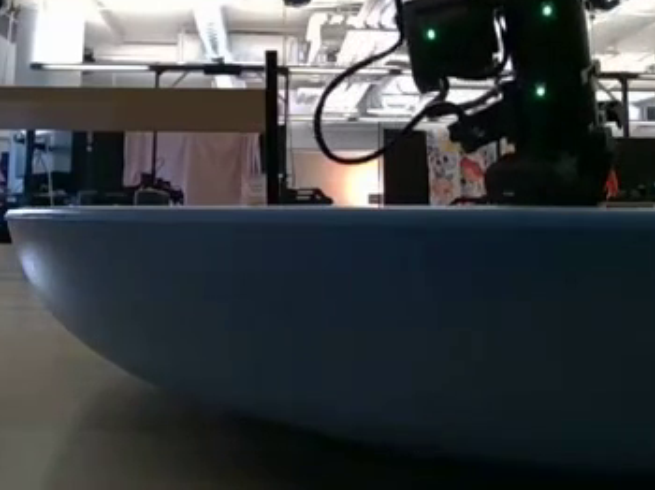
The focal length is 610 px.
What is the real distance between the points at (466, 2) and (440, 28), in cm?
3.4
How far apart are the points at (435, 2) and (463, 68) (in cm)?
6.0
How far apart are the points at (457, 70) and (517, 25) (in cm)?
5.3
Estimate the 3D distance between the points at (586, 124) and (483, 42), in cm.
9.9
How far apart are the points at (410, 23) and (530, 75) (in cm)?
9.9
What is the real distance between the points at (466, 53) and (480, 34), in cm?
1.7
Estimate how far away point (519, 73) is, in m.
0.47
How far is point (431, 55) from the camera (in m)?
0.47
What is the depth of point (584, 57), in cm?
45.4
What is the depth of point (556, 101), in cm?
45.9
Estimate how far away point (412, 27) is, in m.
0.48
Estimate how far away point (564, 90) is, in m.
0.46
